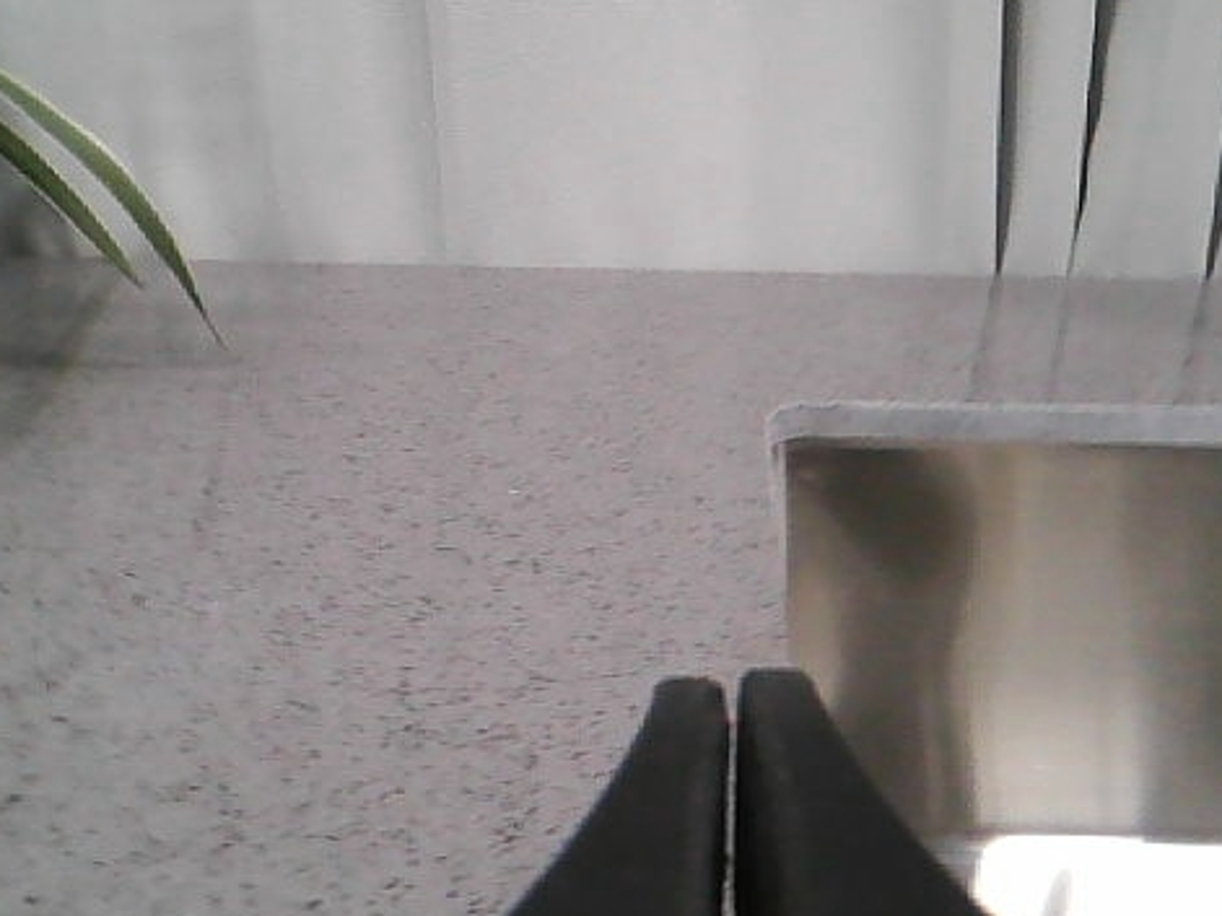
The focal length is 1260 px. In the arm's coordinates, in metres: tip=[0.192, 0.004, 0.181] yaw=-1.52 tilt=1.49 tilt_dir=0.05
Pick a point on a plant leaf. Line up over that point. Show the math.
Plant leaf: pixel (79, 141)
Where the gripper would land: (732, 785)
Offset right in the image ≈ -0.219 m
Offset up in the image ≈ 0.354 m
Image right, in the arm's axes = (cos(yaw), sin(yaw)) = (cos(-1.52), sin(-1.52)) = (0.051, -0.999)
Image up, in the arm's axes = (-sin(yaw), cos(yaw)) = (0.999, 0.051)
Move = offset right · image right + offset up · image up = -0.219 · (0.051, -0.999) + 0.354 · (0.999, 0.051) = (0.342, 0.237) m
New position = tip + move = (0.192, 0.004) + (0.342, 0.237) = (0.534, 0.241) m
Length of the move = √(0.342² + 0.237²) = 0.416 m
Lined up already (within 0.02 m)? 0.416 ≥ 0.02, so no
